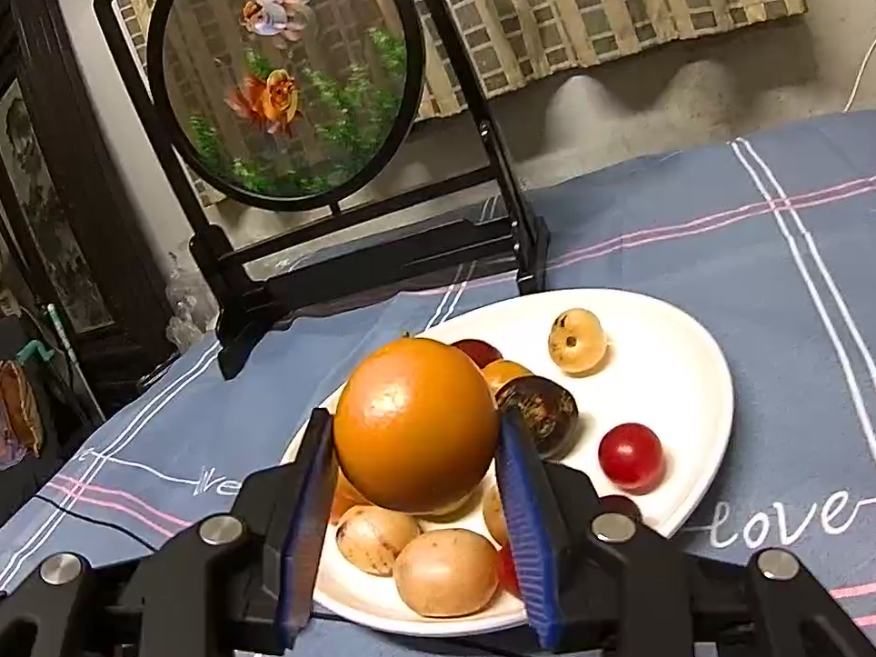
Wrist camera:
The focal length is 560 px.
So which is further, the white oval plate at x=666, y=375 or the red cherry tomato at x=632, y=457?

The white oval plate, it's more distant.

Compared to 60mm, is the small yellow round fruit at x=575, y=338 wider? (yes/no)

no

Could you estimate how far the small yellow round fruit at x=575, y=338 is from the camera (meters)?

The camera is 0.323m from the small yellow round fruit at x=575, y=338.

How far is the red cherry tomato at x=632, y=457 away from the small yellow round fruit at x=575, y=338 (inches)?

4.2in or so.

